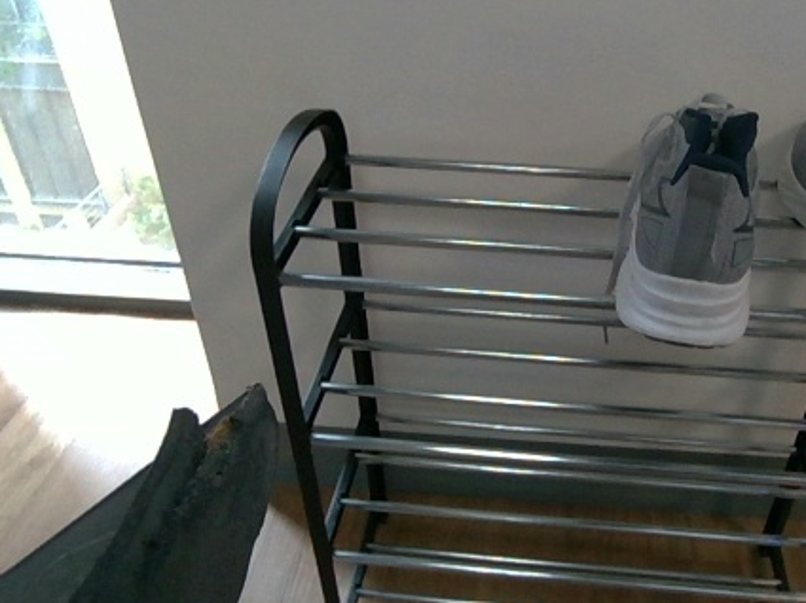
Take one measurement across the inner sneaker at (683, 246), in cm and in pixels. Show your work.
Real span: about 14.6 cm
Edge pixels: (675, 344), (695, 108)
Apparent span = sqrt((695 - 675)^2 + (344 - 108)^2) = 237 px
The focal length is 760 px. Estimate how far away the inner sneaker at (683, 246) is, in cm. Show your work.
Depth = focal length * real span / apparent span = 760 * 14.6 / 237 = 46.8 cm
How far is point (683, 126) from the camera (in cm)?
46.7
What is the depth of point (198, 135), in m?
0.67
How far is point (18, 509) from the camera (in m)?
0.93
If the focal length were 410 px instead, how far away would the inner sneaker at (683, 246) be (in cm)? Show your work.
Depth = focal length * real span / apparent span = 410 * 14.6 / 237 = 25.3 cm
